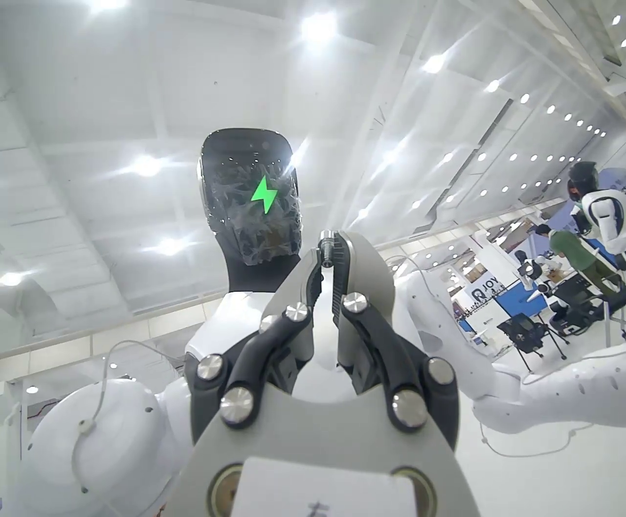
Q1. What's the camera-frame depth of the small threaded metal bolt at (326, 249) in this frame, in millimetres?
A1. 127 mm

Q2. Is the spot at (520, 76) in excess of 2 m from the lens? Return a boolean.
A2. True

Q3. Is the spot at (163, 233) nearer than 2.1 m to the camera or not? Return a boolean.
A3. False

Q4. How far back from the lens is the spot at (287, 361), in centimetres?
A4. 8.1 cm

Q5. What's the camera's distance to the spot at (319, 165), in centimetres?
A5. 422.1 cm

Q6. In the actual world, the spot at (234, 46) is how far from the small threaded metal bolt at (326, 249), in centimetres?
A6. 376.1 cm

